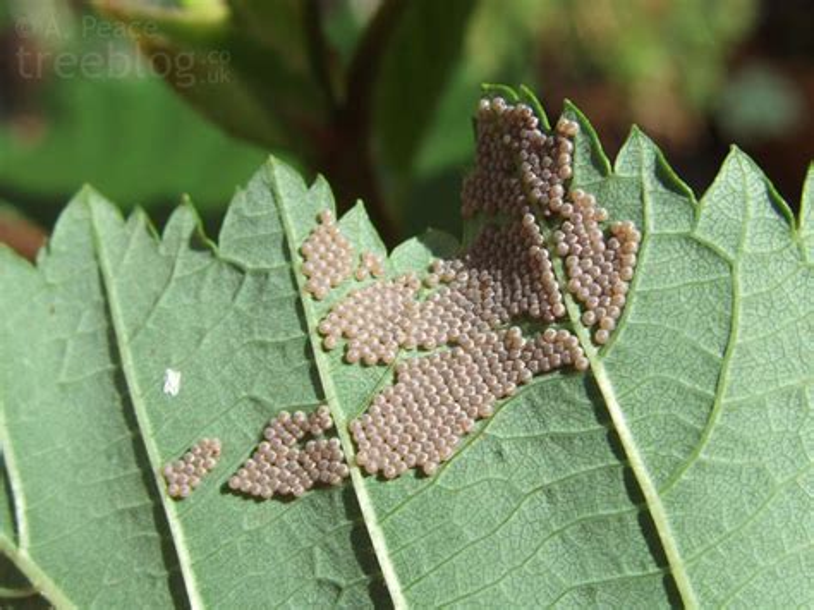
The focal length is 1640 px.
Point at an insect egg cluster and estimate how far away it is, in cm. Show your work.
Location: (486, 298)
Opposite edges: (366, 469), (576, 122)
Size in the image = √((576 - 366)² + (469 - 122)²) = 406 px
Actual size ≈ 2.7 cm
Depth = focal length · actual size / size in the image = 1640 · 2.7 / 406 = 10.9 cm
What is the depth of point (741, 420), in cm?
10.4
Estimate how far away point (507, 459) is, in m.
0.107
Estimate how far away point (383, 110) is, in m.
0.140
